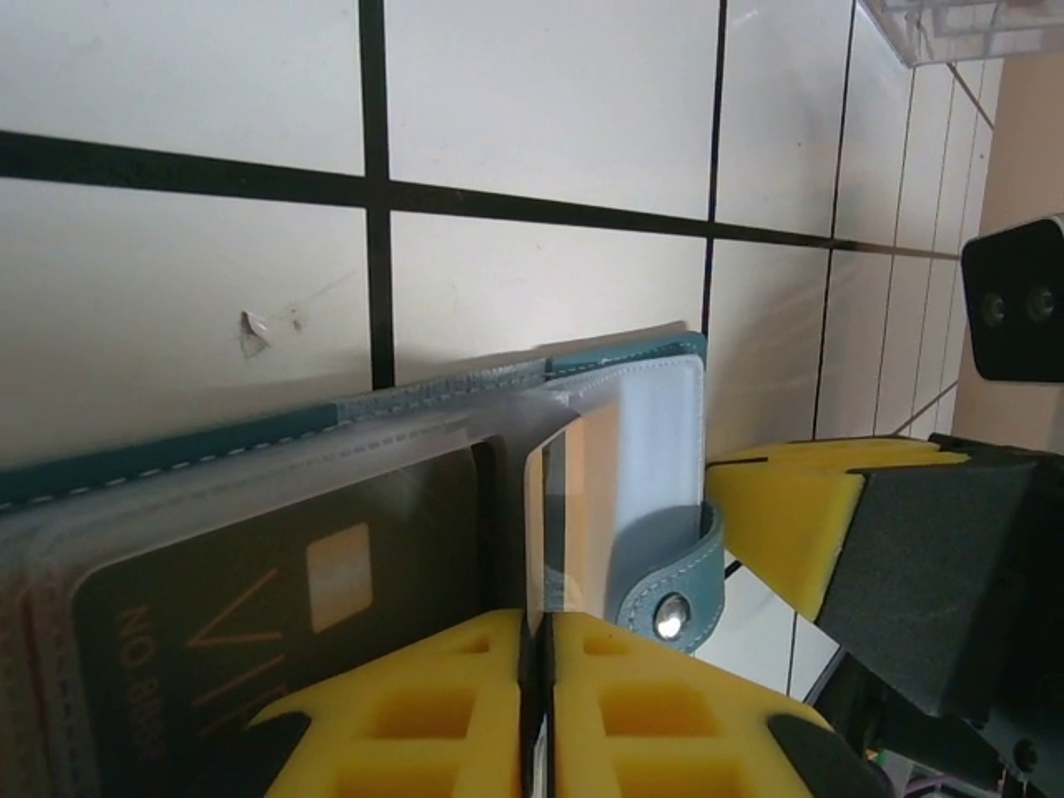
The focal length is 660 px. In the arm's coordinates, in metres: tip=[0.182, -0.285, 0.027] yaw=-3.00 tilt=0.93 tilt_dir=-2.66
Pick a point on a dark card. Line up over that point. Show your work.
Dark card: at (250, 615)
Spot straight below the gripper: (483, 618)
Error right in the image ~ -0.036 m
Error up in the image ~ 0.015 m
Image right, in the arm's axes = (cos(yaw), sin(yaw)) = (cos(-3.00), sin(-3.00)) = (-0.990, -0.141)
Image up, in the arm's axes = (-sin(yaw), cos(yaw)) = (0.141, -0.990)
Move = error right * image right + error up * image up = -0.036 * (-0.990, -0.141) + 0.015 * (0.141, -0.990) = (0.038, -0.010) m
New position = tip + move = (0.182, -0.285) + (0.038, -0.010) = (0.220, -0.295) m
Length of the move = sqrt(0.038**2 + (-0.010)**2) = 0.039 m
Already lined up (within 0.02 m)? 0.039 >= 0.02, so no
